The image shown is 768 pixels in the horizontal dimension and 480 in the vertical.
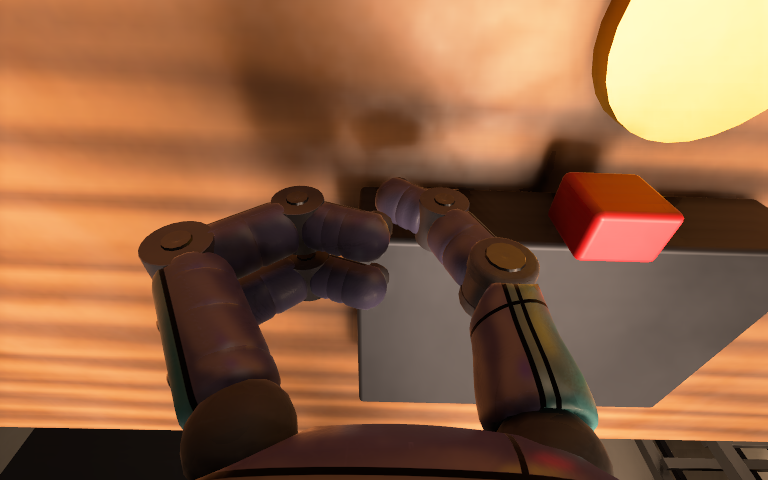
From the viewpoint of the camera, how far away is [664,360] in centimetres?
13.4

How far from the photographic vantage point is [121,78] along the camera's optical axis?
0.10 metres

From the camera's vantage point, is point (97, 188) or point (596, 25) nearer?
point (596, 25)

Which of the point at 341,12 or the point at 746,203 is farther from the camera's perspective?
the point at 746,203

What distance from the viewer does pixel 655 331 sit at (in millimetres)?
122

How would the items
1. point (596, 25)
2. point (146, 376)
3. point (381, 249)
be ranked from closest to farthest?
1. point (381, 249)
2. point (596, 25)
3. point (146, 376)

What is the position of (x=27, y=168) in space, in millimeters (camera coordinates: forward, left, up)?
(115, 120, 24)

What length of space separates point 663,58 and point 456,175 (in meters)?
0.06

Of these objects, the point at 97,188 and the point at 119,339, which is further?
the point at 119,339

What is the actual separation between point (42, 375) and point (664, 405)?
0.39 meters

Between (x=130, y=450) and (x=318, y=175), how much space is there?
58.4 centimetres

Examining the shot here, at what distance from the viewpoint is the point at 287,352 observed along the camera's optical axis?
18.6 cm

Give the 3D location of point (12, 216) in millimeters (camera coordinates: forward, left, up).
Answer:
(128, 140, 9)

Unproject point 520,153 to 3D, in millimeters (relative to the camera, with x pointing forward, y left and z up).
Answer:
(110, -44, 28)

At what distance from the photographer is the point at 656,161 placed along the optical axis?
11.2cm

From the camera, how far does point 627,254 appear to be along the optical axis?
0.09 m

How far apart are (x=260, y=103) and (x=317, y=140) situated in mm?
19

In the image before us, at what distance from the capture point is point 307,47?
91 mm

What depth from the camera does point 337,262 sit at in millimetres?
77

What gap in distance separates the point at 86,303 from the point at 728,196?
26.9 cm

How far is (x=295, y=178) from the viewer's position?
0.382 ft

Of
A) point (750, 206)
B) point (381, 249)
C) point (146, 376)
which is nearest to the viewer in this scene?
point (381, 249)

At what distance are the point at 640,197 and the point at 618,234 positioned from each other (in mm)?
12
